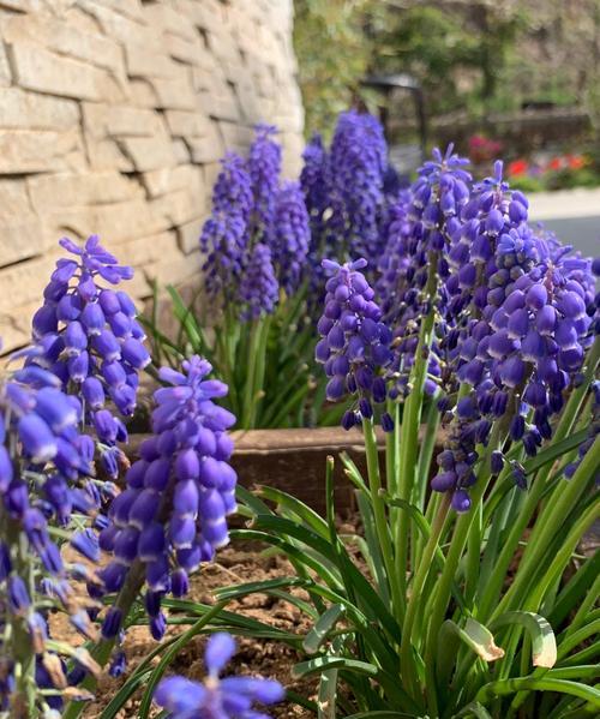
The Euclidean distance from the green leaf at (258, 587) to the flower stem at (454, 565) measures 0.066 m.
Relative to the camera, the green leaf at (258, 587) sits at a depth of 0.426 m.
